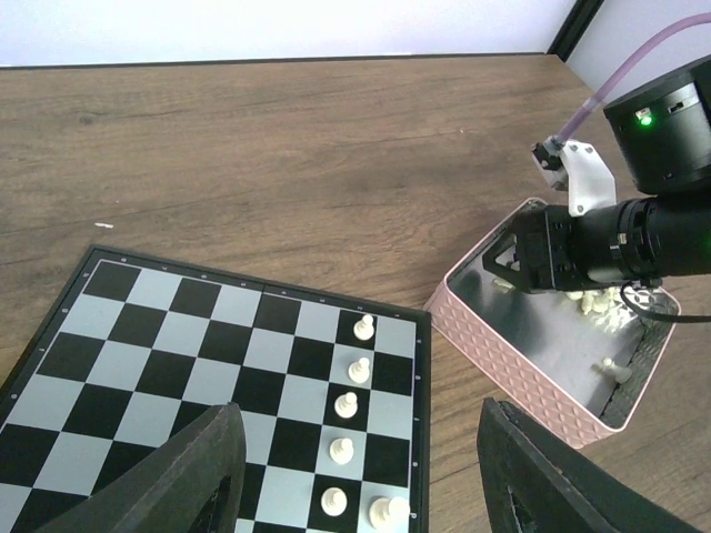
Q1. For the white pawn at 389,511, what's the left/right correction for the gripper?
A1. Right 18 mm.

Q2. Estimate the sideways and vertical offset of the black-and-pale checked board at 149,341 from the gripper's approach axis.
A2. Left 151 mm and down 104 mm.

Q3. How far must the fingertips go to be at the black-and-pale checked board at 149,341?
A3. Roughly 261 mm.

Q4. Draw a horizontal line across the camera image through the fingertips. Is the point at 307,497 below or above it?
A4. Below.

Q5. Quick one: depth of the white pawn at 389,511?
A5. Roughly 269 mm.

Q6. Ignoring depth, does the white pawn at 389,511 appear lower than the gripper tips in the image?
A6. Yes.

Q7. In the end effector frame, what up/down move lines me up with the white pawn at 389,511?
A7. Down 178 mm.

